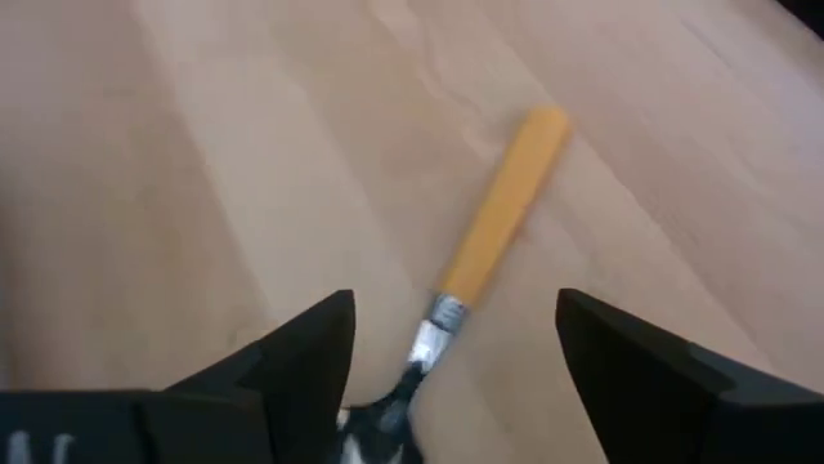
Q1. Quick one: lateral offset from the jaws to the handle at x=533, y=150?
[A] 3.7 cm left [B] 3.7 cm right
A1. B

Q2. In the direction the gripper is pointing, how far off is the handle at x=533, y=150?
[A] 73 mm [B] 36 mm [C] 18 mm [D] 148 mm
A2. A

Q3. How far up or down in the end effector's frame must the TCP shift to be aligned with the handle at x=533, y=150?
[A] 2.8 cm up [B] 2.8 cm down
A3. A

